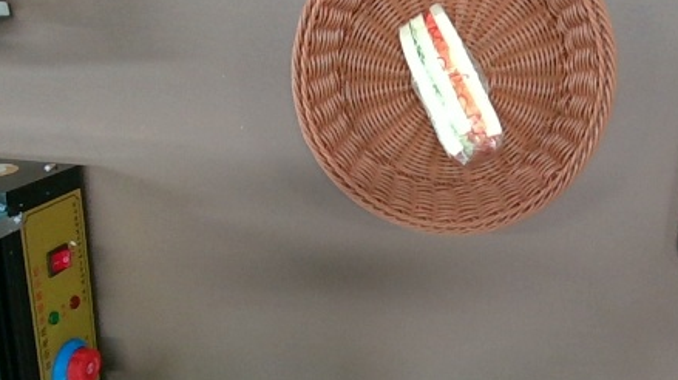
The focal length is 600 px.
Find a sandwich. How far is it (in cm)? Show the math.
Location: (451, 88)
Edge pixels: (419, 98), (476, 71)
Apparent size = √((476 - 419)² + (98 - 71)²) = 63 px
True size ≈ 5.4 cm
Depth = focal length · true size / apparent size = 600 · 5.4 / 63 = 51.4 cm
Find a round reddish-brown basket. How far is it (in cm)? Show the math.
Location: (349, 139)
Edge pixels: (292, 68), (615, 68)
Apparent size = 615 - 292 = 323 px
True size ≈ 29.0 cm
Depth = focal length · true size / apparent size = 600 · 29.0 / 323 = 53.9 cm
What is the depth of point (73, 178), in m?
0.609
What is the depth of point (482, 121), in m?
0.489
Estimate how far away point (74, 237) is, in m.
0.612
